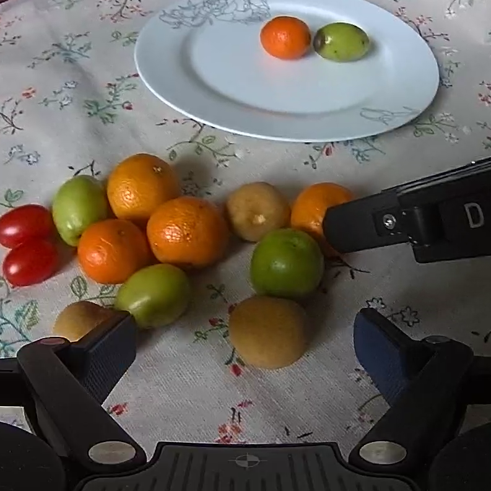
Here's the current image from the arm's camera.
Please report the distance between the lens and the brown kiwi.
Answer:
About 0.160 m from the camera.
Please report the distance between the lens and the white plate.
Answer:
About 0.264 m from the camera.
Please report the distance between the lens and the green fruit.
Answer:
About 0.290 m from the camera.
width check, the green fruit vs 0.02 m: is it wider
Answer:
yes
